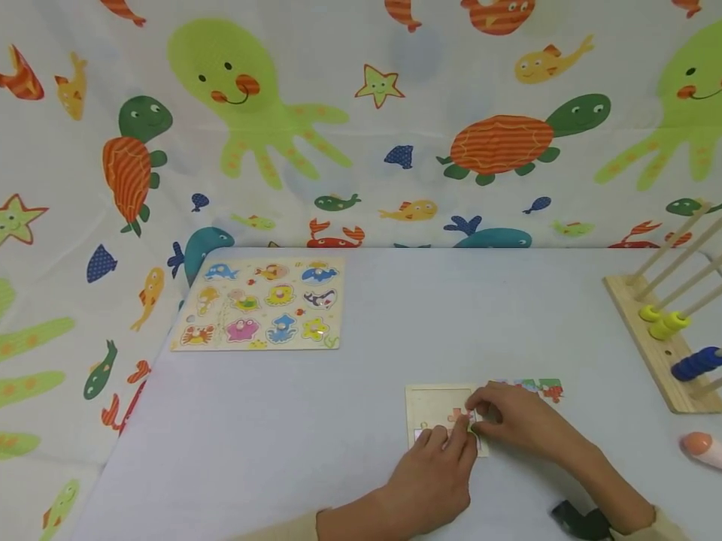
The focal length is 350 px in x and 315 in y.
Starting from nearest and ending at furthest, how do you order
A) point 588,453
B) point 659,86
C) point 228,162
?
1. point 588,453
2. point 659,86
3. point 228,162

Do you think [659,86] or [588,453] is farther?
[659,86]

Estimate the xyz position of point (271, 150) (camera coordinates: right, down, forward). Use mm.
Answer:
(-141, -212, 563)

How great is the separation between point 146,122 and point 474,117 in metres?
0.47

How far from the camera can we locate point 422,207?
641mm

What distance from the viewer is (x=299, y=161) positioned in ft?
1.90

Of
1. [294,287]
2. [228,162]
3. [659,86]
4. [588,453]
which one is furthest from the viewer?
[294,287]

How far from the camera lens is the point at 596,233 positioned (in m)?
0.66

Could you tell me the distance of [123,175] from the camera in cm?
52.7

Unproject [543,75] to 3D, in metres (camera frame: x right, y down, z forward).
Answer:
(0.228, -0.270, 0.434)

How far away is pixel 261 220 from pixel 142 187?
0.21m

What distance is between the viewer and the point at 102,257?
1.492 feet

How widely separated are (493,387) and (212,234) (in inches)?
24.48

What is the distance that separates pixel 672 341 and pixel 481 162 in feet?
1.43

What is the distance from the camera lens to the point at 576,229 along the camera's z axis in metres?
0.66

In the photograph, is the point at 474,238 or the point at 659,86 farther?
the point at 474,238

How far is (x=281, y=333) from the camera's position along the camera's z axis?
617 mm

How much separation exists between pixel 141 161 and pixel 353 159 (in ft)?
1.08

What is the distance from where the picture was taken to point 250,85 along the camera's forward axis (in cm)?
47.0

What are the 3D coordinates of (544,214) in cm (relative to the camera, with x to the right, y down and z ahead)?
(33.9, -11.4, 63.9)

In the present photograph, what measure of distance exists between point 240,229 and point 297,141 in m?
0.28

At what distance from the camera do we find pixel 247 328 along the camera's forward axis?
0.63m

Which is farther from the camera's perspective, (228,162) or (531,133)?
(228,162)
